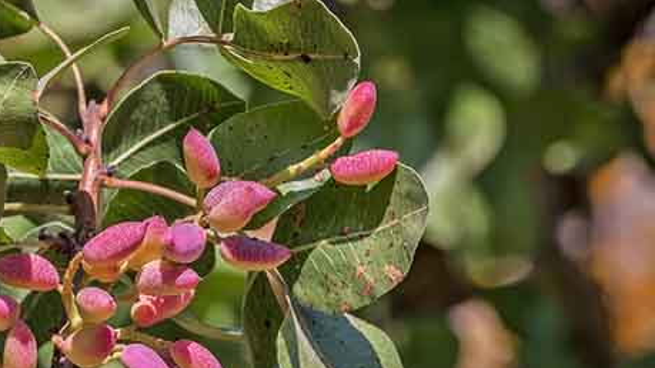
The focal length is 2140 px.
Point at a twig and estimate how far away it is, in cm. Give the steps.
Location: (150, 190)
Opposite edges: (102, 179), (197, 203)
Apparent size = √((197 - 102)² + (203 - 179)²) = 98 px
Actual size ≈ 2.9 cm
Depth = focal length × actual size / apparent size = 2140 × 2.9 / 98 = 63.3 cm
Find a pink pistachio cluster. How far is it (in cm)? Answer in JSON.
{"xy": [154, 287], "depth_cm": 58.0}
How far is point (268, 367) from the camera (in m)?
0.623
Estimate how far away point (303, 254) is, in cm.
62.5
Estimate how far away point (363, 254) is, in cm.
61.5
